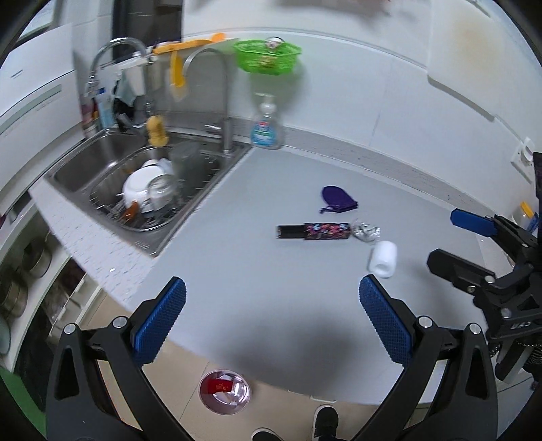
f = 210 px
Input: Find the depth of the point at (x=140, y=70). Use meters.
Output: 0.398
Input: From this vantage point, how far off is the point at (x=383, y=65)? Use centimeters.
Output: 33.2
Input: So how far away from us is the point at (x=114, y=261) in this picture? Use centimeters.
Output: 26.9
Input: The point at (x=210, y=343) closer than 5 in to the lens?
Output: No
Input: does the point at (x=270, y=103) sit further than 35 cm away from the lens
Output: Yes
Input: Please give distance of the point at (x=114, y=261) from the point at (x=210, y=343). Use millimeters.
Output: 211
